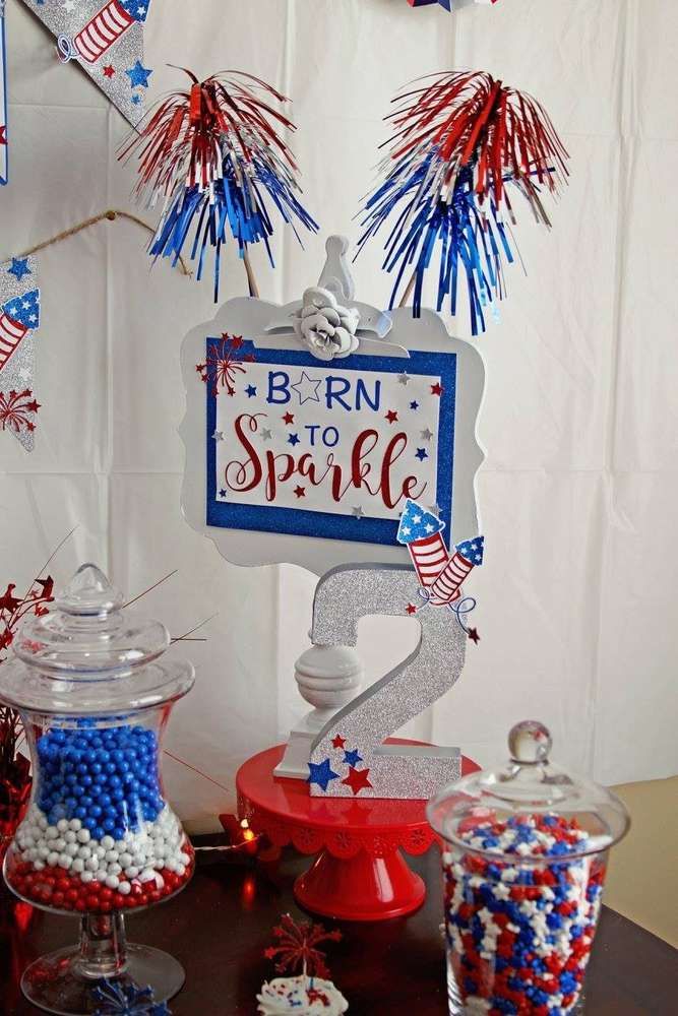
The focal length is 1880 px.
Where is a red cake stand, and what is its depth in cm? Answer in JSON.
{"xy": [342, 841], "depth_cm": 152.4}
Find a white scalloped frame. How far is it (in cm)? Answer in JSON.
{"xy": [392, 344], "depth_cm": 154.7}
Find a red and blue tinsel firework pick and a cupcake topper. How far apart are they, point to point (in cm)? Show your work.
Red and blue tinsel firework pick: at (460, 185), depth ≈ 152.1 cm
Cupcake topper: at (300, 947), depth ≈ 149.4 cm
Offset in the image plane ≈ 62.6 cm
Depth offset = 152.1 − 149.4 = 2.7 cm
Straight-line distance = √(offset in the image plane² + depth offset²) = √(62.6² + 2.7²) = 62.7 cm
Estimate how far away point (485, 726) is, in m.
1.831
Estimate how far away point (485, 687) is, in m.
1.827
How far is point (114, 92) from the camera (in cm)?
164.9
